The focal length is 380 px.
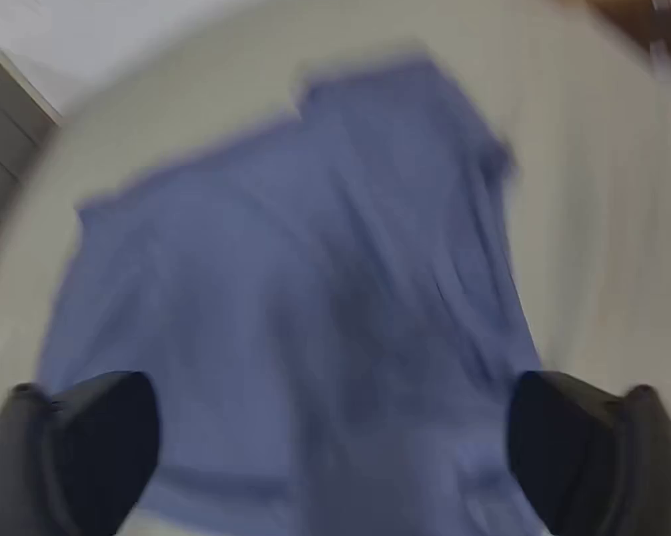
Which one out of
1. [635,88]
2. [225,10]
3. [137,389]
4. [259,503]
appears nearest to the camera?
[137,389]

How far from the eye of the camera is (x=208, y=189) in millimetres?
456

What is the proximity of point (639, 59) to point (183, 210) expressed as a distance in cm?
62.8

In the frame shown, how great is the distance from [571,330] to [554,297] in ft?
0.101

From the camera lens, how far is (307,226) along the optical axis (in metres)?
0.351

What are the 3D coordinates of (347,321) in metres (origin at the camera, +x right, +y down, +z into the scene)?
(0.009, 0.038, 0.273)

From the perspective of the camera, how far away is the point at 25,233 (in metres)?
0.711

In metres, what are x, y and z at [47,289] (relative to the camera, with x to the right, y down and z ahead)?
(-0.498, 0.057, 0.539)

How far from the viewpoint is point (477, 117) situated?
37.1 cm

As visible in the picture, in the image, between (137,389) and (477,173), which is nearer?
(137,389)

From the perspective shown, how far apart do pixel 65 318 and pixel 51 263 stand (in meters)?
0.182

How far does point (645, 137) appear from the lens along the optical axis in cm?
29.0

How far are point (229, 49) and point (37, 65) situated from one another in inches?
34.47

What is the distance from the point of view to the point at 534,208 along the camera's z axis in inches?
12.26

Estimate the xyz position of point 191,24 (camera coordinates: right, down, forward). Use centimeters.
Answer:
(-43.8, -71.9, 92.0)

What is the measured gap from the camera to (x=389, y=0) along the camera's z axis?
0.589 meters

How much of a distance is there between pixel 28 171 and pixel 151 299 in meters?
1.068

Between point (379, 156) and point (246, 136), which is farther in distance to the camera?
point (246, 136)

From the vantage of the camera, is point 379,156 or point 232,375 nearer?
point 232,375

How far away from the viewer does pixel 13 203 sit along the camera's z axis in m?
0.889

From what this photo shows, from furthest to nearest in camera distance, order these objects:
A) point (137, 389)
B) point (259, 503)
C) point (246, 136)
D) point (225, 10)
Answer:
point (225, 10) → point (246, 136) → point (259, 503) → point (137, 389)

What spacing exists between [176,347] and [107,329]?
10.2cm

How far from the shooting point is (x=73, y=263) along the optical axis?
0.532 m
